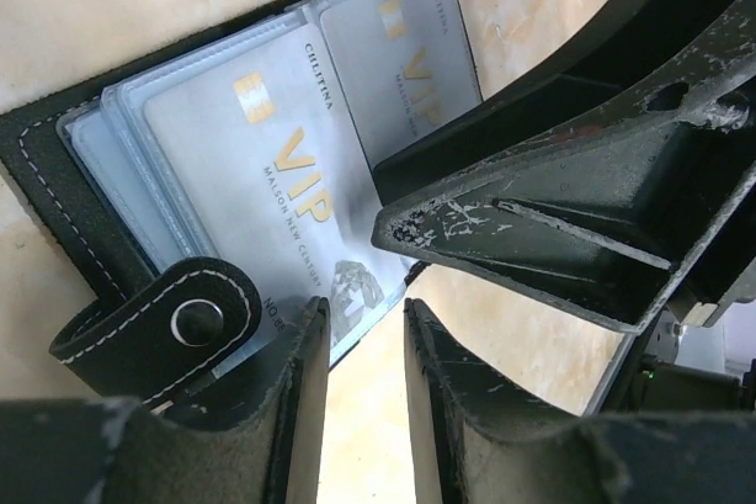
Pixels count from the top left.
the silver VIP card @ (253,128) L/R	Left
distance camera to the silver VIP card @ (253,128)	5.1 inches
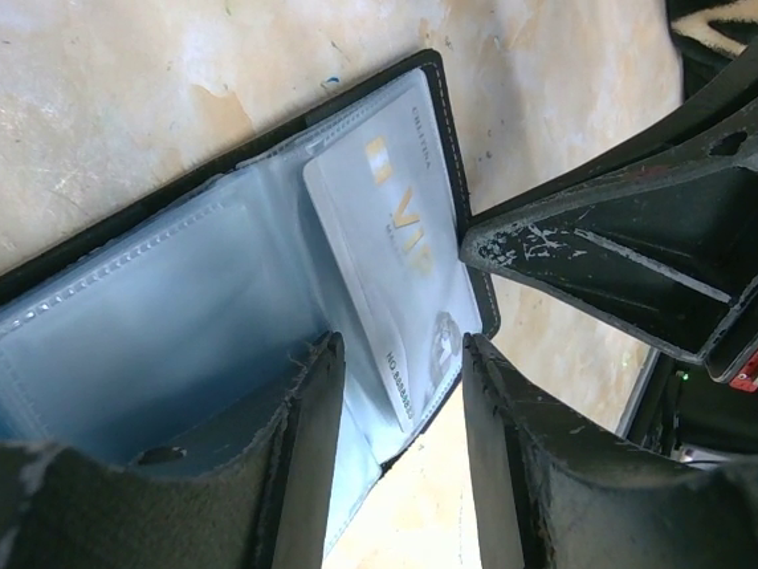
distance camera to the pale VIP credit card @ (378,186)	6.0 inches
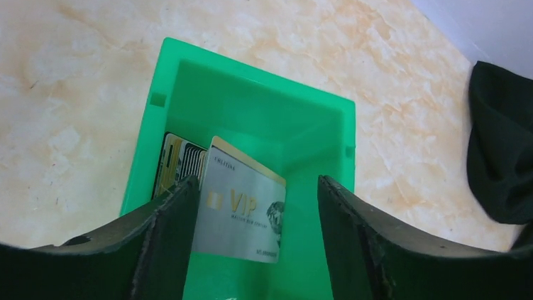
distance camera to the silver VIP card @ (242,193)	7.0 inches
